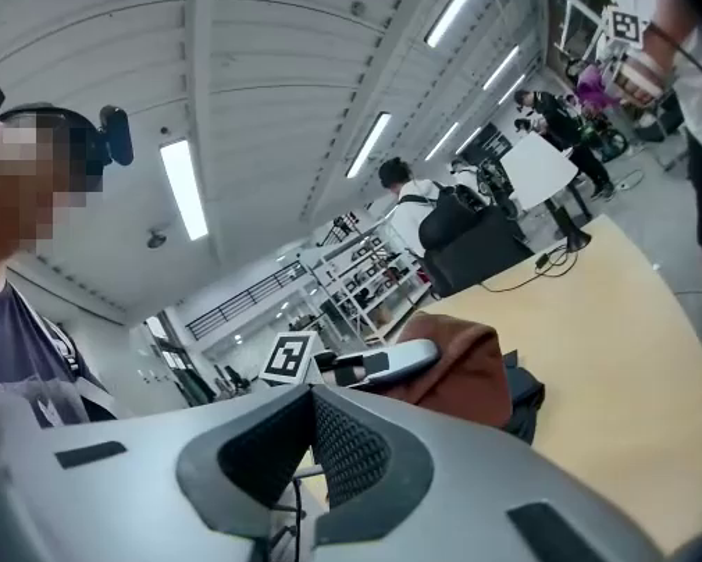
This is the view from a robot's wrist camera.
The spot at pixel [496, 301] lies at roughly 0.685 m from the camera.
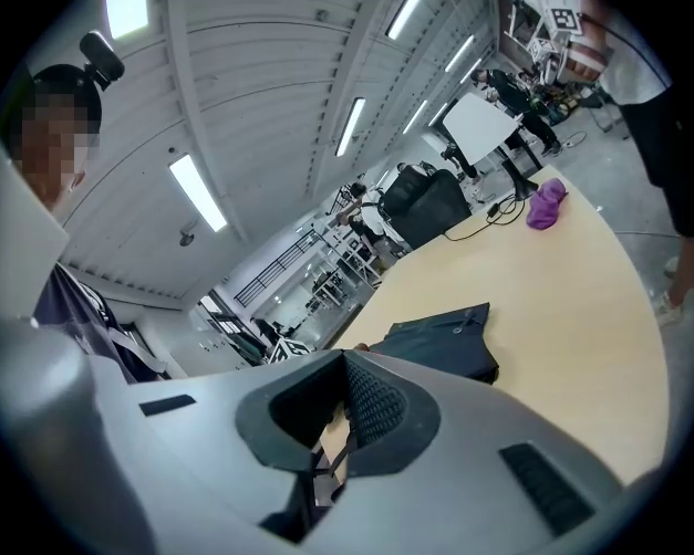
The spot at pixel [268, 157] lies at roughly 2.018 m from the camera.
